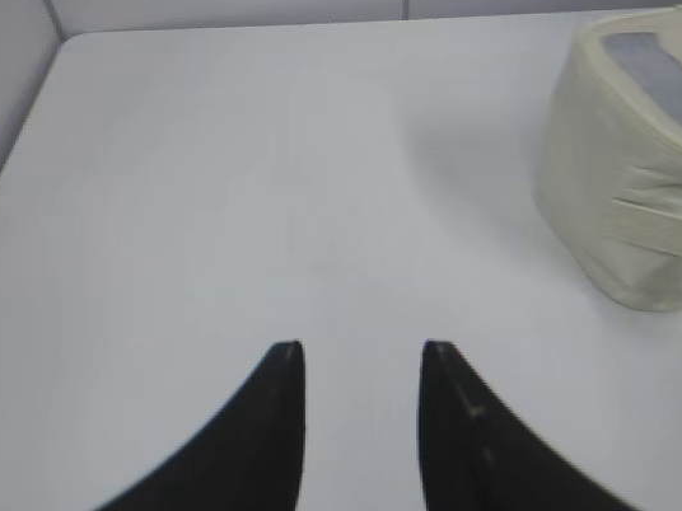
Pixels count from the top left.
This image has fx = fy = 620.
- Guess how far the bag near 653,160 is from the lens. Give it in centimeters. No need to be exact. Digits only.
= 34
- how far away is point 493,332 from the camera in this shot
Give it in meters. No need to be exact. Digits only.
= 0.42
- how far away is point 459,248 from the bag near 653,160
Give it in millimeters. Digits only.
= 157
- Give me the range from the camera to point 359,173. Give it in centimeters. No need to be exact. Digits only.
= 52
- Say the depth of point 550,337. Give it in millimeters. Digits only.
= 414
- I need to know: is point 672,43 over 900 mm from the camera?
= nope
